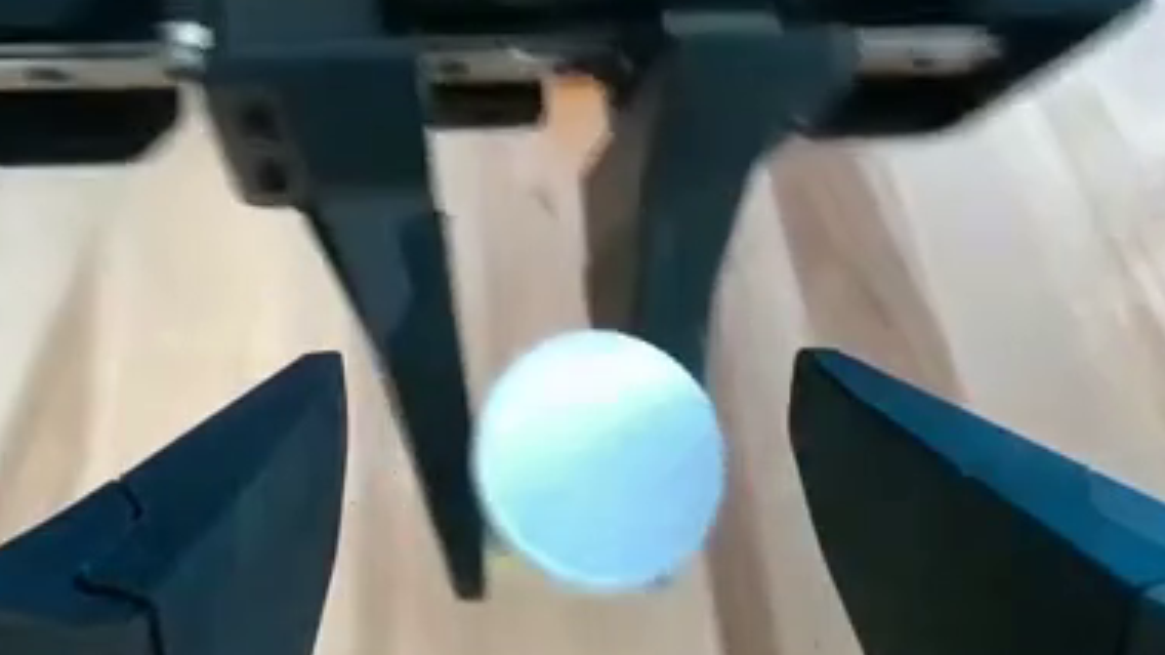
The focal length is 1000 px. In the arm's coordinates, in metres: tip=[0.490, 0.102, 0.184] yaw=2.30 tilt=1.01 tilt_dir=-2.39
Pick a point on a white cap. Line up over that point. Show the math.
White cap: pixel (597, 444)
Where the gripper would land: (587, 393)
Gap right in the picture ≈ 0.000 m
Gap up in the picture ≈ -0.009 m
Picture right, in the arm's axes = (cos(yaw), sin(yaw)) = (cos(2.30), sin(2.30)) = (-0.666, 0.746)
Picture up, in the arm's axes = (-sin(yaw), cos(yaw)) = (-0.746, -0.666)
Move = gap right * picture right + gap up * picture up = 0.000 * (-0.666, 0.746) + (-0.009) * (-0.746, -0.666) = (0.007, 0.006) m
Goal = tip + move = (0.490, 0.102) + (0.007, 0.006) = (0.497, 0.108) m
Length of the move = sqrt(0.007^2 + 0.006^2) = 0.009 m
Lined up before the move (within 0.02 m)? 0.009 < 0.02, so yes
